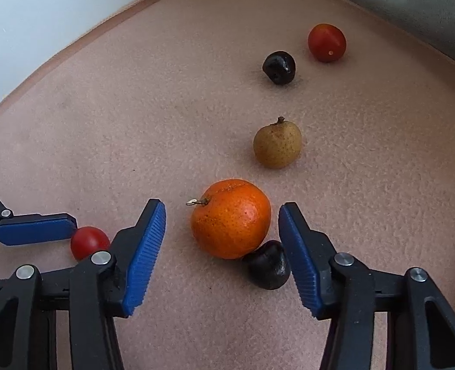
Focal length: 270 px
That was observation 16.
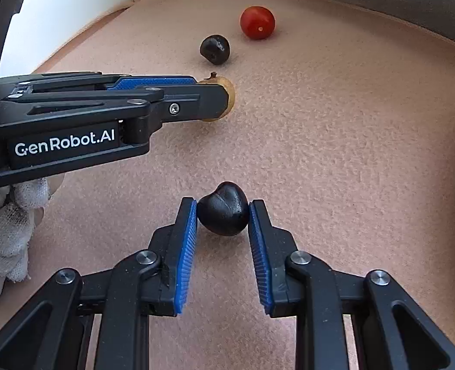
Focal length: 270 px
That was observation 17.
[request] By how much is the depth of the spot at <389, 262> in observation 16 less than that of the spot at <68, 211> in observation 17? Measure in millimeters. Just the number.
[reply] 33
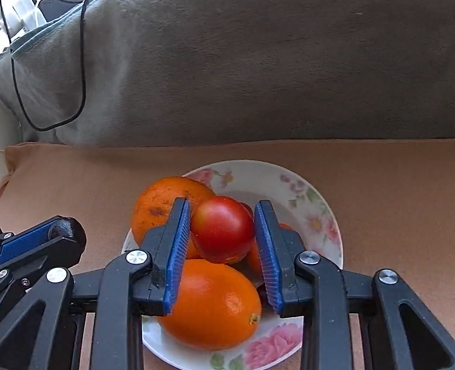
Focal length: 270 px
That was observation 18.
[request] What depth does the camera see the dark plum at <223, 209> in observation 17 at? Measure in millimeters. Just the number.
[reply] 120
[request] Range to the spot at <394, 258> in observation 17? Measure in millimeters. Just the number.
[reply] 114
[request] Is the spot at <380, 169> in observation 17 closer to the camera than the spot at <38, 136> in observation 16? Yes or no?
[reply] Yes.
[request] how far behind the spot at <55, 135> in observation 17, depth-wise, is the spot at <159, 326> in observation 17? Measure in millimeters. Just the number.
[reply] 54
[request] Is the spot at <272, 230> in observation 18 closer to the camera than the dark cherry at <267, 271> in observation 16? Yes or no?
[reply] Yes.
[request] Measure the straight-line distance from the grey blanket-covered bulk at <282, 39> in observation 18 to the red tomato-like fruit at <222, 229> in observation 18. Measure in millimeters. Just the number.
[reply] 127
